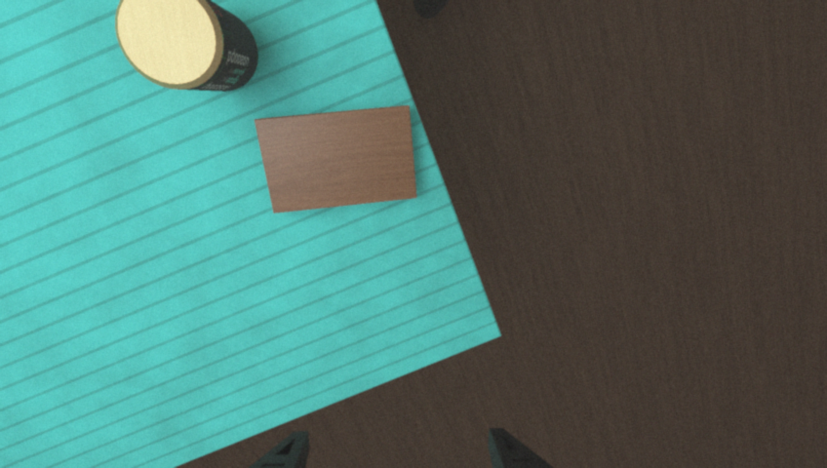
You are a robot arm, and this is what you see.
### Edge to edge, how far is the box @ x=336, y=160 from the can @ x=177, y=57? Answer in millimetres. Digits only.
33

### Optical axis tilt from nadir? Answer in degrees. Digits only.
20

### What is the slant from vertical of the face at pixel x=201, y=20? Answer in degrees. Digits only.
90

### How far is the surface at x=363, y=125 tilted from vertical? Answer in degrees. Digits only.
90

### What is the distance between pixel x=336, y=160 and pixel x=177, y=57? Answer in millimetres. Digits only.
161

